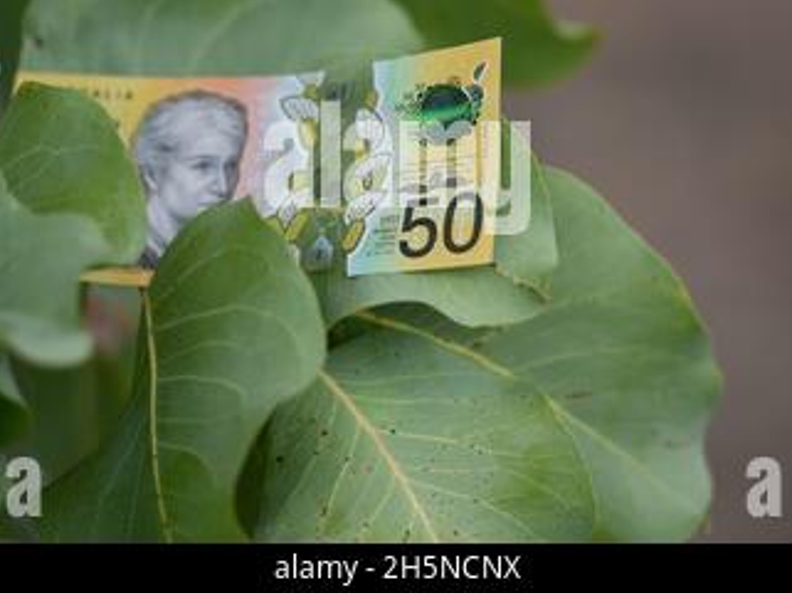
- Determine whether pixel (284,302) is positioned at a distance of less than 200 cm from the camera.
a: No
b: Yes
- b
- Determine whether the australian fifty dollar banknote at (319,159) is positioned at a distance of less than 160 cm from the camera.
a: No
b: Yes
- b
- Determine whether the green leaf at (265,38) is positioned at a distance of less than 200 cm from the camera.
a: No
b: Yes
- b
